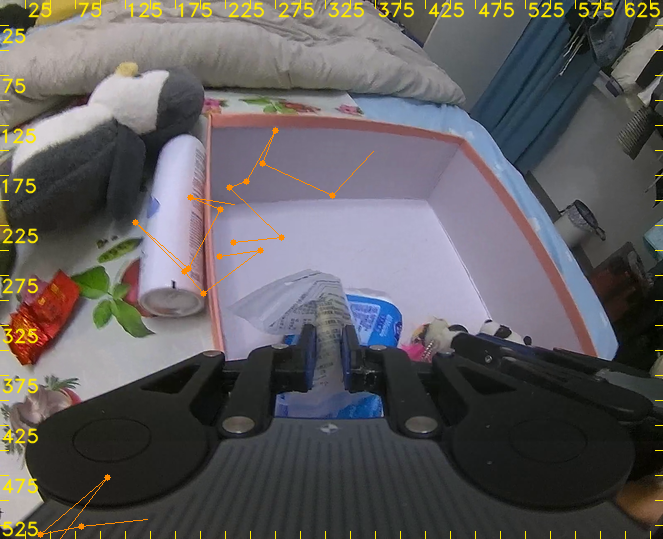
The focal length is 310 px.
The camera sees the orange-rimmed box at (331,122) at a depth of 29.0 centimetres.
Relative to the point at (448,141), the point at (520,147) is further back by 140.7 centimetres.
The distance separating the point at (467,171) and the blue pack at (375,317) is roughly 24.3 centimetres.
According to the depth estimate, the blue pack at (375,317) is 23.0 centimetres from the camera.
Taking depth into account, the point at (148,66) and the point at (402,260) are 49.0 centimetres apart.
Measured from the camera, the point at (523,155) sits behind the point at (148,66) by 143.2 centimetres.
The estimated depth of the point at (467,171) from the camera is 35.4 centimetres.
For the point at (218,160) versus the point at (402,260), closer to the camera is the point at (218,160).
